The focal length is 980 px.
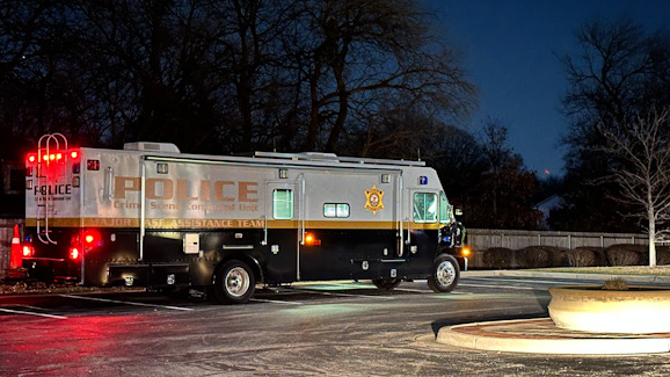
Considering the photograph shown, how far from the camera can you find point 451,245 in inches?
892

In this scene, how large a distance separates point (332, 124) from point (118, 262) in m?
16.1

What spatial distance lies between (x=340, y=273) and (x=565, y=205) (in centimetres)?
5173

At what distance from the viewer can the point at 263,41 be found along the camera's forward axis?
105 ft

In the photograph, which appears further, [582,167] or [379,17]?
[582,167]

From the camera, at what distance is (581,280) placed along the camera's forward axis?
99.7 ft

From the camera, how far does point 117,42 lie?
95.4ft

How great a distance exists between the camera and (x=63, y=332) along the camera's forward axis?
1443 cm

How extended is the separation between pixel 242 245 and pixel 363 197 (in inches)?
125

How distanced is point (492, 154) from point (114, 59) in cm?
4363

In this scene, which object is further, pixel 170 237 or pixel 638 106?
pixel 638 106

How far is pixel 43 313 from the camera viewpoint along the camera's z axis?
1732cm

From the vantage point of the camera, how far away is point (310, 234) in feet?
66.4

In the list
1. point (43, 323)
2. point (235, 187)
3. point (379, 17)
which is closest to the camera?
point (43, 323)

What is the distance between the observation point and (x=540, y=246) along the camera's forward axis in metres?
38.6

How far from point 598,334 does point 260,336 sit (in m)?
4.61

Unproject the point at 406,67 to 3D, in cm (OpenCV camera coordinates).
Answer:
(231, -391, 3194)

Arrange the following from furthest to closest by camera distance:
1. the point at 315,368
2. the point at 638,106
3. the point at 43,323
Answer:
the point at 638,106, the point at 43,323, the point at 315,368

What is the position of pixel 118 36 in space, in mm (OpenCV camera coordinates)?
(-6555, -4604, 29672)

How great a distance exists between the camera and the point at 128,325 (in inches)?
607

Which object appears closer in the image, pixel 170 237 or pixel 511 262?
pixel 170 237

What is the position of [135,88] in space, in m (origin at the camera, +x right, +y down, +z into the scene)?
(-5.95, -2.97, 29.13)

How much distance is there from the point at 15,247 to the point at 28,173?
145 cm
